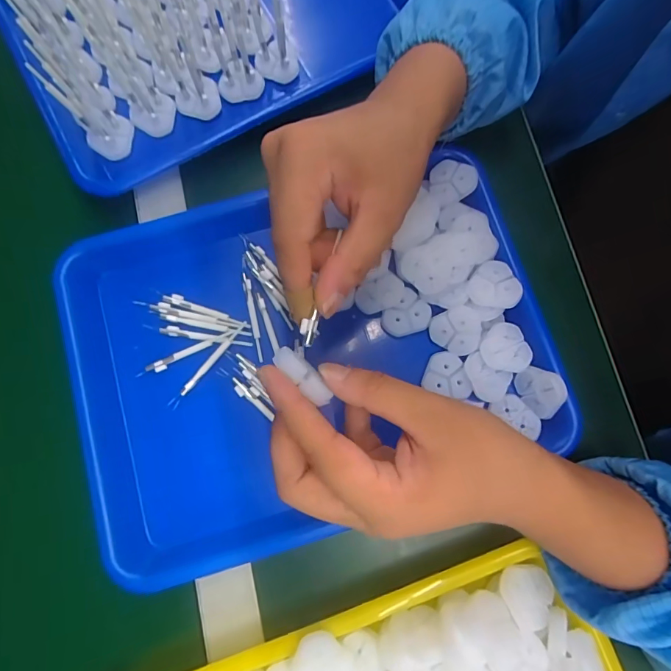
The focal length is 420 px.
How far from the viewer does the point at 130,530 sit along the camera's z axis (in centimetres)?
27.9

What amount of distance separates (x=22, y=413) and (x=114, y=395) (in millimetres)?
167

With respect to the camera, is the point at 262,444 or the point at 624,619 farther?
the point at 262,444

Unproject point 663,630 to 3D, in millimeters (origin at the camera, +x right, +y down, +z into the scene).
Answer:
(166, 150, 212)

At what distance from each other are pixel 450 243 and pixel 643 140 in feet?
0.528

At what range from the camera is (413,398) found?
0.685 feet

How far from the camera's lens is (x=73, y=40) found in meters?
0.358

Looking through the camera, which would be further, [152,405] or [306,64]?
[306,64]

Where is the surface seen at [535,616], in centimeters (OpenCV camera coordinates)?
(12.5, 17.6, 26.3)

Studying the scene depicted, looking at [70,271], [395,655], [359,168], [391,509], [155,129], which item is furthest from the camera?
[155,129]

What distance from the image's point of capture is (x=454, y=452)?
7.90 inches

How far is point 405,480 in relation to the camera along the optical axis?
193 millimetres

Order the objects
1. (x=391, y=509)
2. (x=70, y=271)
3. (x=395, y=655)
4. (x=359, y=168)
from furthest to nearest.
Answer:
1. (x=70, y=271)
2. (x=395, y=655)
3. (x=359, y=168)
4. (x=391, y=509)

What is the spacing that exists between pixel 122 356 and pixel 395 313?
21.0cm

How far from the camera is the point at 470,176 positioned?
316mm

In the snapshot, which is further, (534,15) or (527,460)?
(534,15)

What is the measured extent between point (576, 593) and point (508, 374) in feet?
0.446

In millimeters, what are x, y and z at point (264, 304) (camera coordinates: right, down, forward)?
(-55, -23, 322)

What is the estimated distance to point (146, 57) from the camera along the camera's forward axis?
360mm

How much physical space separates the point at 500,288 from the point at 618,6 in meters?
0.182

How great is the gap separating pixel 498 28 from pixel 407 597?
368 mm

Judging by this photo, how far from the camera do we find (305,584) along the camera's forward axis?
0.297 m

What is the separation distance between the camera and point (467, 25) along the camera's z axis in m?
0.257
